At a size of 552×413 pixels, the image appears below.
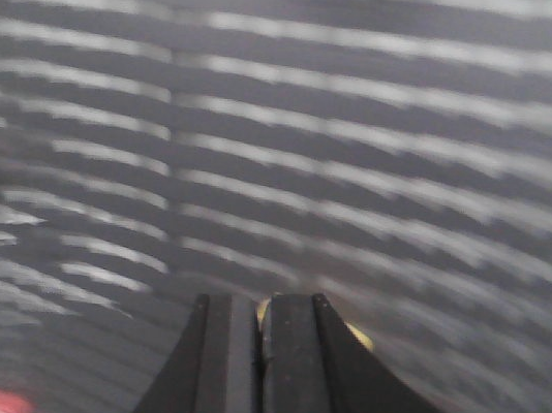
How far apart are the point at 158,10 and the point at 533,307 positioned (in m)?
0.18

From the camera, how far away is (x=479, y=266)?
19.0 cm

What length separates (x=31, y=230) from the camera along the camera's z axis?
0.912 feet

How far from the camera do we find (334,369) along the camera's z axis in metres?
0.08

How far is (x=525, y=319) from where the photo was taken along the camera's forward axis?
191 mm

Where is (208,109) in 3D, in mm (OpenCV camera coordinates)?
(-28, -40, 212)

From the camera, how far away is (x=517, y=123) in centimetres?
17.1

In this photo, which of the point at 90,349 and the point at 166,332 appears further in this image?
the point at 90,349

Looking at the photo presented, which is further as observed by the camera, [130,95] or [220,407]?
[130,95]

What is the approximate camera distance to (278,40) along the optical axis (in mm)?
193

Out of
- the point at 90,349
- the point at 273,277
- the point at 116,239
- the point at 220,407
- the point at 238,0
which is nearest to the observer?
the point at 220,407

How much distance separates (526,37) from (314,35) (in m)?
0.07

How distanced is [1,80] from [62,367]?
0.17 m

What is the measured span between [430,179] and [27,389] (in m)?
0.28

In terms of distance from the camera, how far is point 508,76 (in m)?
0.17

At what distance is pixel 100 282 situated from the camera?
0.27 m

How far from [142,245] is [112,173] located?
0.123 ft

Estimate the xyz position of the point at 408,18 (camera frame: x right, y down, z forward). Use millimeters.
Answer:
(44, -62, 170)

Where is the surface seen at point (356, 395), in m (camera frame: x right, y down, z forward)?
(0.012, 0.027, 0.075)

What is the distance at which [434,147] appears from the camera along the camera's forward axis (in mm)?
183

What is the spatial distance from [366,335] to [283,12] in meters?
0.13

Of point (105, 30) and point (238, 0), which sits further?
point (105, 30)

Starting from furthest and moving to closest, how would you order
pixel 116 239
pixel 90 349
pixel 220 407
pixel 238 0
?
pixel 90 349 → pixel 116 239 → pixel 238 0 → pixel 220 407
